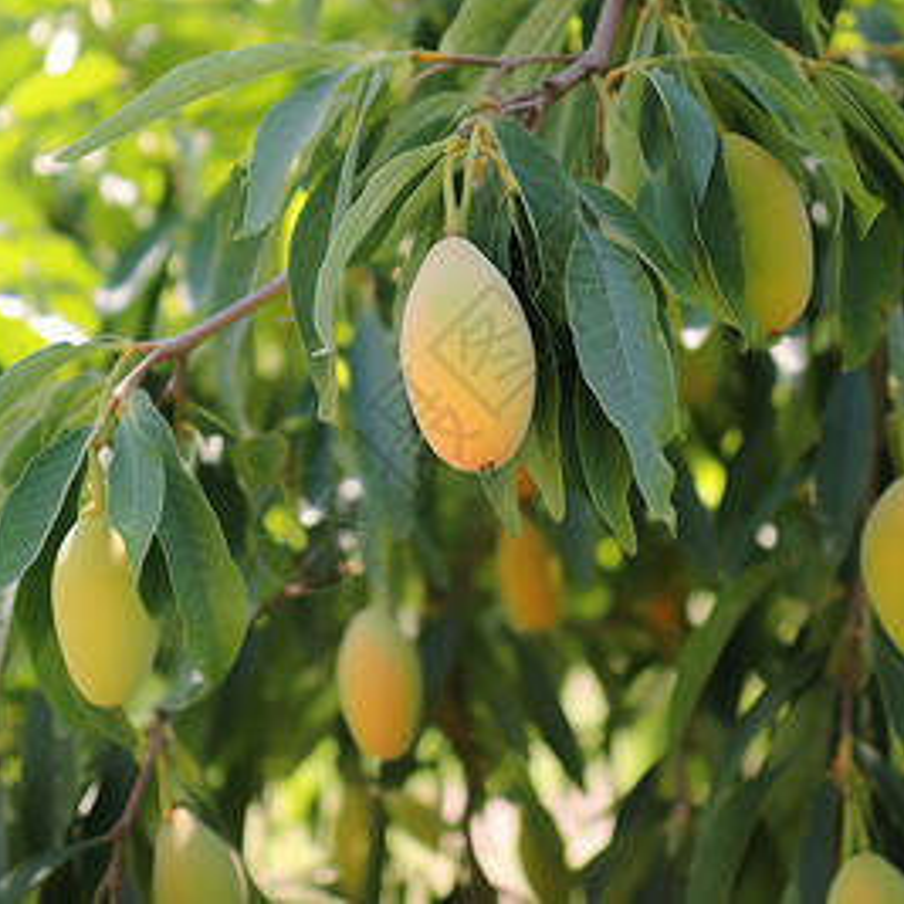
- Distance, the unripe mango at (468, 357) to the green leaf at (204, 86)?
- 214mm
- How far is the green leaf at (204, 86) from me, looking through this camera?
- 1215mm
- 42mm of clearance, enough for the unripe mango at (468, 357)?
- nope
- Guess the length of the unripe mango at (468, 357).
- 100mm
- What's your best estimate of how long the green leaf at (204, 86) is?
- 149mm
